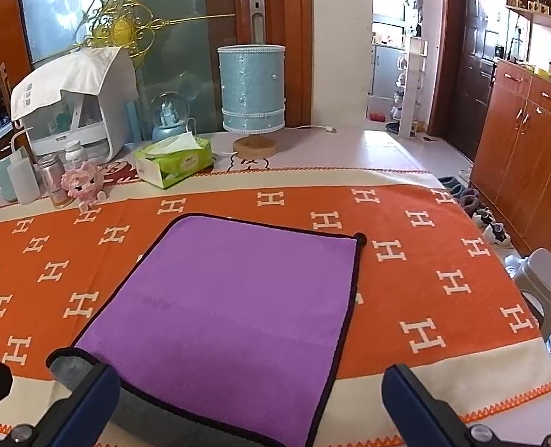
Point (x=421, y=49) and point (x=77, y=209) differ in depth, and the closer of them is point (x=77, y=209).
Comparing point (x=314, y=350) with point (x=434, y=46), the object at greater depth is point (x=434, y=46).
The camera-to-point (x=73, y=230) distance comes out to 49 centimeters.
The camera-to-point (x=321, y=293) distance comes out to 38 centimeters.
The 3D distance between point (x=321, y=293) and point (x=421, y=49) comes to 306 centimeters.
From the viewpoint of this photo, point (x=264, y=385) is 28 centimeters away.
